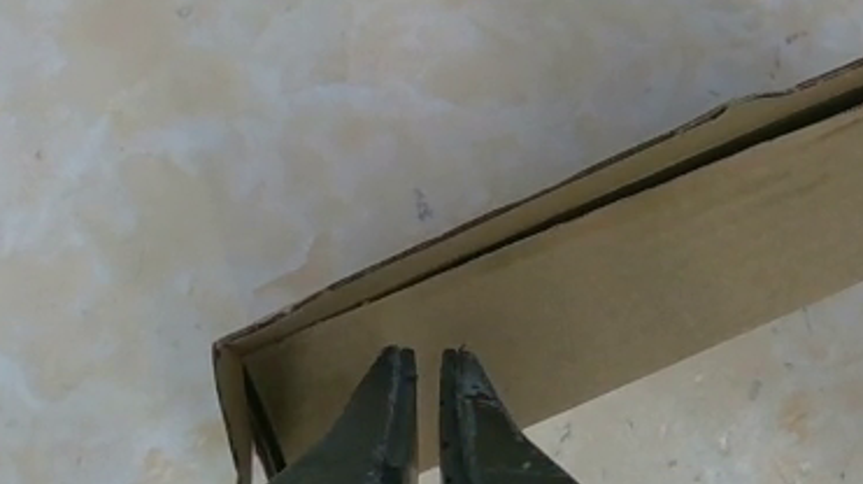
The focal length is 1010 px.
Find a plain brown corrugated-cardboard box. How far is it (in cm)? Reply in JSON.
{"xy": [619, 271], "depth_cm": 17.3}
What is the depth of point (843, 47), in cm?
33.2
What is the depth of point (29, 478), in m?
0.289
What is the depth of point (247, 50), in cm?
31.8
